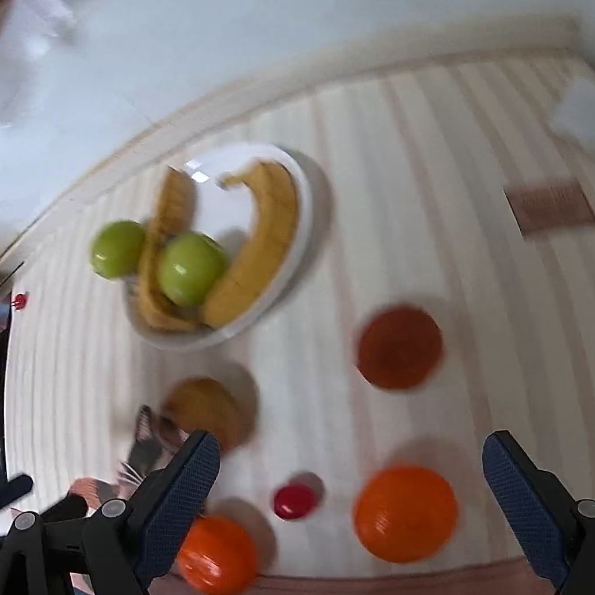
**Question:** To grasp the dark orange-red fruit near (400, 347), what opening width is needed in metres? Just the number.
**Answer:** 0.052

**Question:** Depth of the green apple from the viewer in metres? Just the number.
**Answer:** 0.248

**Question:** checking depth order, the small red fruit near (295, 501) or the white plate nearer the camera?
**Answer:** small red fruit

